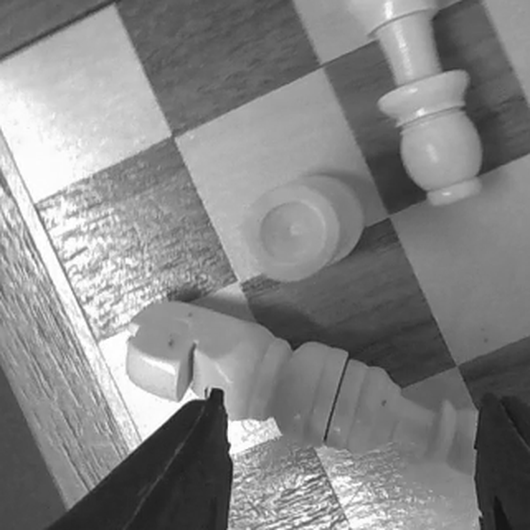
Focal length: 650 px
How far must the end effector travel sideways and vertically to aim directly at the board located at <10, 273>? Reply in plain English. In the wrist camera view, aligning the jaws with the board located at <10, 273> takes a move of 66 mm to the left and 5 mm up.
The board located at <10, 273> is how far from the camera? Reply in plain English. Along the camera's viewing axis, the board located at <10, 273> is 125 mm out.
